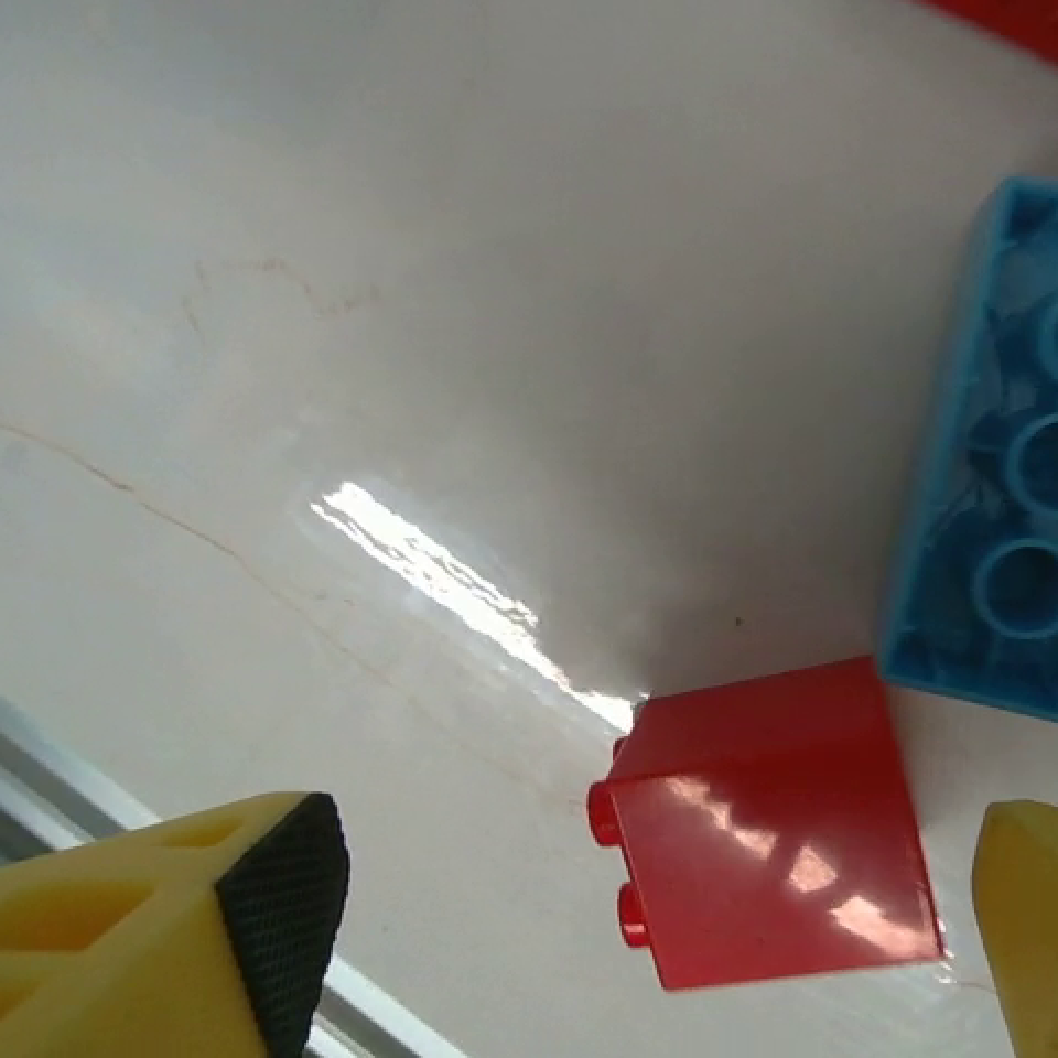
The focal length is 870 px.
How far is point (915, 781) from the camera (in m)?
0.139
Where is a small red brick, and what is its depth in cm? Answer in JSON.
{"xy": [770, 827], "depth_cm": 11.1}
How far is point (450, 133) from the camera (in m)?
0.136
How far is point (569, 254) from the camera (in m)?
0.135
